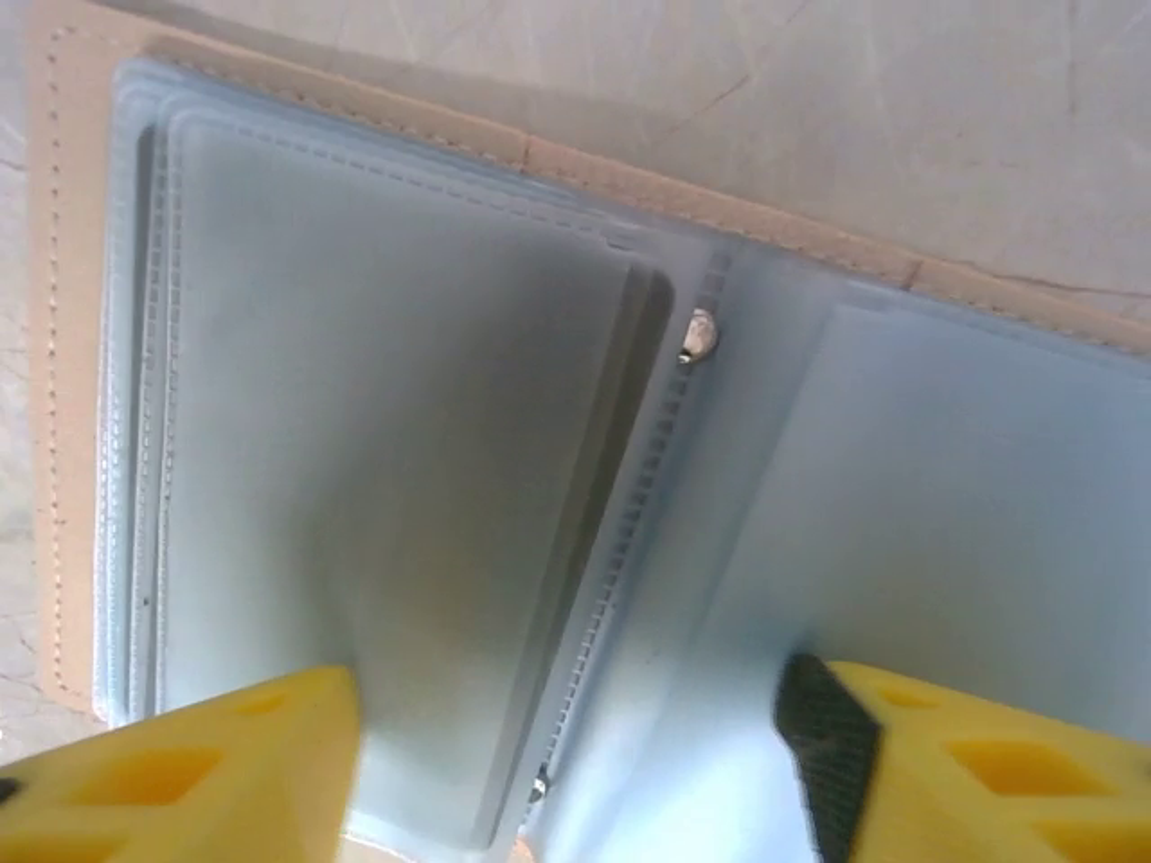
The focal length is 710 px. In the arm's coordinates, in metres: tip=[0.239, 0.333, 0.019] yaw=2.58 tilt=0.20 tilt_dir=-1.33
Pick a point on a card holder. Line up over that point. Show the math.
Card holder: at (448, 414)
Spot straight below the gripper: (580, 690)
Error right in the picture ~ -0.016 m
Error up in the picture ~ 0.038 m
Picture right, in the arm's axes = (cos(yaw), sin(yaw)) = (cos(2.58), sin(2.58)) = (-0.846, 0.533)
Picture up, in the arm's axes = (-sin(yaw), cos(yaw)) = (-0.533, -0.846)
Move = error right * picture right + error up * picture up = -0.016 * (-0.846, 0.533) + 0.038 * (-0.533, -0.846) = (-0.007, -0.041) m
Goal = tip + move = (0.239, 0.333) + (-0.007, -0.041) = (0.232, 0.292) m
Length of the move = sqrt((-0.007)**2 + (-0.041)**2) = 0.042 m
Already lined up (within 0.02 m)? 0.042 >= 0.02, so no
